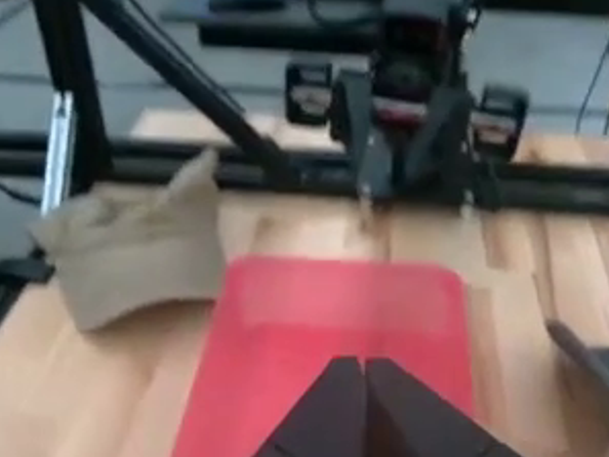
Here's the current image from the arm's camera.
How much distance separates the camera from pixel column 306, row 144? Reply in plain English. The camera is 0.813 metres from pixel column 306, row 144.
Please tell me the depth of pixel column 165, row 406 as seen from the camera. Reply in plain English. It's roughly 0.504 metres from the lens.
Estimate the distance that separates pixel column 107, row 337 and pixel column 279, row 394. Reply in plain English. Roughly 0.163 metres.
Tell me which of pixel column 85, row 447 and pixel column 587, row 326 is more distant from the lens. Reply in plain English. Pixel column 587, row 326 is the farther one.
